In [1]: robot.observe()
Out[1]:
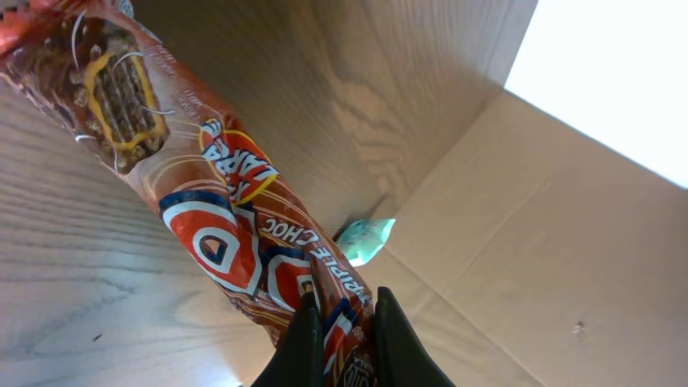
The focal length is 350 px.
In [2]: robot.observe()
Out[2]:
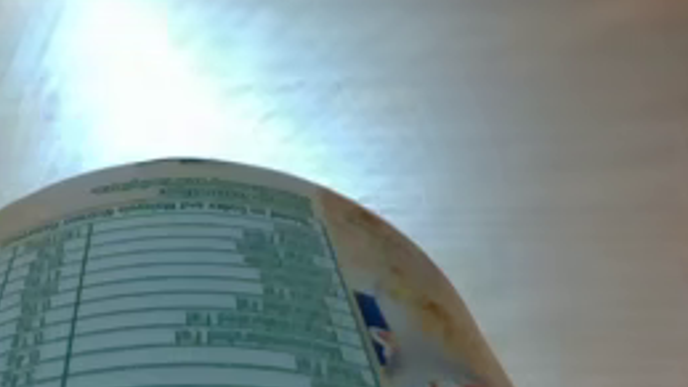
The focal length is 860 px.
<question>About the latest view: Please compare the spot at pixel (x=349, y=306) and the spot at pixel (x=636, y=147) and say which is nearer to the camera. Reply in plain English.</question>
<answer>That's the spot at pixel (x=349, y=306).</answer>
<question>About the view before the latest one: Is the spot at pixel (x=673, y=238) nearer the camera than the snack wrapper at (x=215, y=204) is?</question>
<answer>No.</answer>
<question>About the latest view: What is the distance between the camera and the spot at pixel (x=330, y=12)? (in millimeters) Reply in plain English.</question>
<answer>About 163 millimetres.</answer>
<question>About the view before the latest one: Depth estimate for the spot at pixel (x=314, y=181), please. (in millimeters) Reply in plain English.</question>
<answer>Approximately 326 millimetres.</answer>
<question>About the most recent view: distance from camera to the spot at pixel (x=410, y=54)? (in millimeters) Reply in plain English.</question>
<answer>The spot at pixel (x=410, y=54) sits about 169 millimetres away.</answer>
